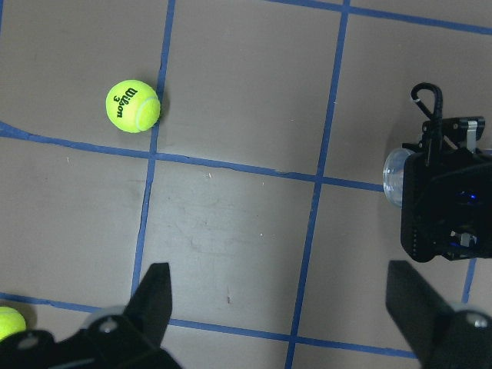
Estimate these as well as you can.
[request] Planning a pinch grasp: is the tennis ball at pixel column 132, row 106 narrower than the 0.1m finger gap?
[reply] Yes
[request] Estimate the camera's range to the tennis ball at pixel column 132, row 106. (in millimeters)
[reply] 437mm
